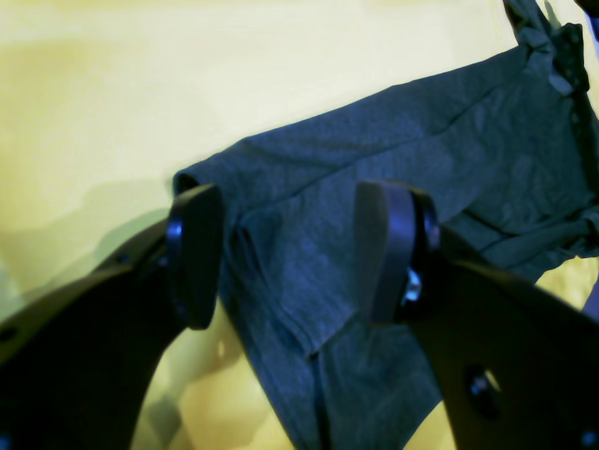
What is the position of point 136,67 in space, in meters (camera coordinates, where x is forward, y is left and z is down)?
(0.136, 0.066, -0.064)

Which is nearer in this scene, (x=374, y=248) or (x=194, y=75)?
(x=374, y=248)

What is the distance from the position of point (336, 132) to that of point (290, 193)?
0.050 m

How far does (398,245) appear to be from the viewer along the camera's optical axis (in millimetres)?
81

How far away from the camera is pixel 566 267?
408 mm

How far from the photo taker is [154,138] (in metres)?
0.138

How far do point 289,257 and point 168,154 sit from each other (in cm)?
6.9

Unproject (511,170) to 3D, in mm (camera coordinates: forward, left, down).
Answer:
(303, -189, -49)

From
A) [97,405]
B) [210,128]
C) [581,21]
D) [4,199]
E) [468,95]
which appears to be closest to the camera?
[97,405]

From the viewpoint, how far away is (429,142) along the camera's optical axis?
0.778ft

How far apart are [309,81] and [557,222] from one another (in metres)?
0.309

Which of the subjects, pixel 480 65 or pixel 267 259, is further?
pixel 480 65

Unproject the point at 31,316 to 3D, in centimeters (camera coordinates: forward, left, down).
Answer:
(5.7, 4.6, 1.6)

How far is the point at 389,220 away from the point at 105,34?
13.1 centimetres

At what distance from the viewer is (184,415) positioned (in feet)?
0.439

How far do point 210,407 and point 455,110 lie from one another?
26.0cm

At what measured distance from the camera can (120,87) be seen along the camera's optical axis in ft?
0.434

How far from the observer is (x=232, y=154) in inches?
5.74

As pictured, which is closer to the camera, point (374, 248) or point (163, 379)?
point (374, 248)

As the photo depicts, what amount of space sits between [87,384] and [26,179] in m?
0.086

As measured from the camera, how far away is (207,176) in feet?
0.440

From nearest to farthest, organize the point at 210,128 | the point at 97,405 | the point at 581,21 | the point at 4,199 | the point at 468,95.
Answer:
the point at 97,405, the point at 4,199, the point at 210,128, the point at 468,95, the point at 581,21

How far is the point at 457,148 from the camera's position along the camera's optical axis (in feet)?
0.844
